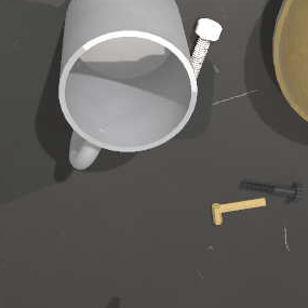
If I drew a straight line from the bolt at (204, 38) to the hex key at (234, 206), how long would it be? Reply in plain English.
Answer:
They're about 14.3 centimeters apart.
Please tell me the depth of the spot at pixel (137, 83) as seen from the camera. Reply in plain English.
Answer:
It's roughly 41.8 centimeters from the lens.
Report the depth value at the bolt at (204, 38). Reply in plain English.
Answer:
Roughly 40.2 centimeters.
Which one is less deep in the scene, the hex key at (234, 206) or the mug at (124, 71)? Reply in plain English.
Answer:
The mug is nearer.
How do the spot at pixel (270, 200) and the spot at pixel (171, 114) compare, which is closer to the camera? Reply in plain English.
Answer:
The spot at pixel (171, 114) sits closer.
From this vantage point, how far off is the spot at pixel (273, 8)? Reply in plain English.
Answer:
The spot at pixel (273, 8) sits about 40.9 centimeters away.
